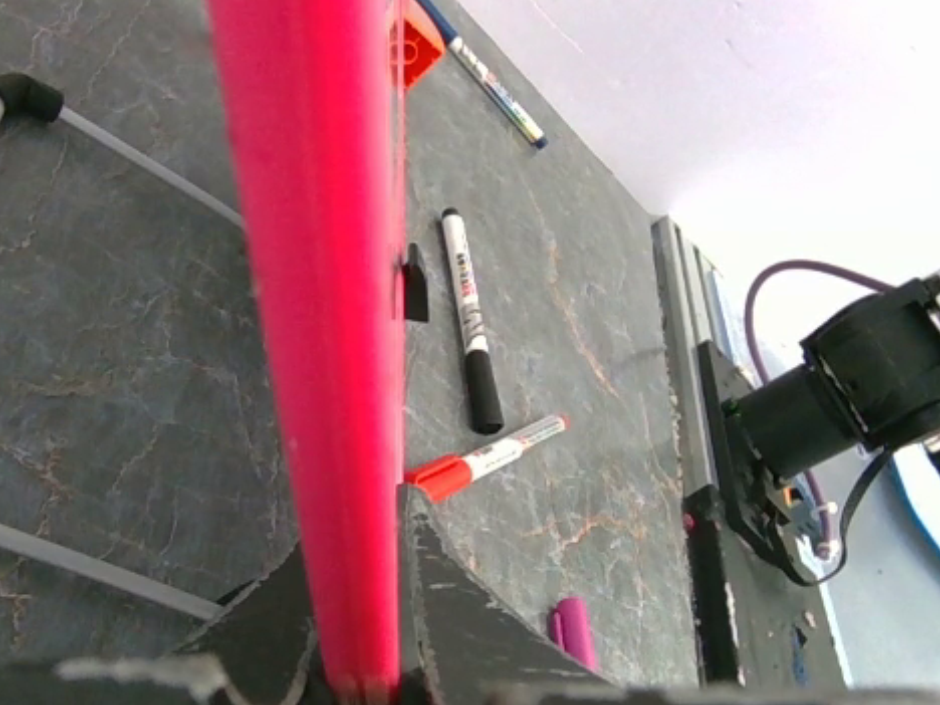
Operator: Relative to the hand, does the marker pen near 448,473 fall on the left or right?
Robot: right
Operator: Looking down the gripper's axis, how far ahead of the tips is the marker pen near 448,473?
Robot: around 10.1 centimeters
